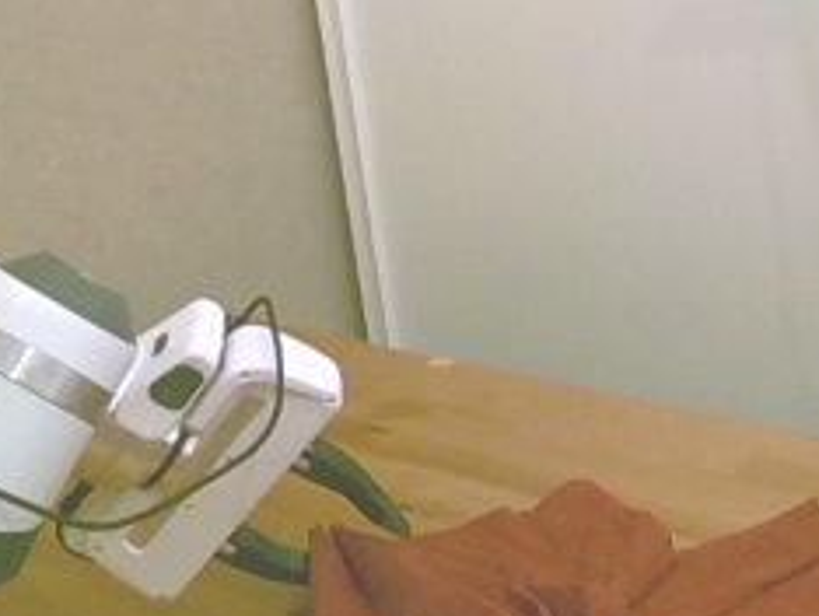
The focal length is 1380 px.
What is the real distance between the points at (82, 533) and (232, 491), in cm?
10.7
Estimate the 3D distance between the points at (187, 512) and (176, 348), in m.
0.12
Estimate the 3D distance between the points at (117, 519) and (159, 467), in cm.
5.3
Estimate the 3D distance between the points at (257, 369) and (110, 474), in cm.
10.7
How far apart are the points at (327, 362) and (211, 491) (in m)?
0.11
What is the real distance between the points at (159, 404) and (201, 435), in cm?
4.4
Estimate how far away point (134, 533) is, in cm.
86.8
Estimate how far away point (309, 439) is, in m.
0.85
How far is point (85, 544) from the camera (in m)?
0.87
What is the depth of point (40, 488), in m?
0.71
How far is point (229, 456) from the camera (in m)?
0.84
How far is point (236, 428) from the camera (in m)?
0.84
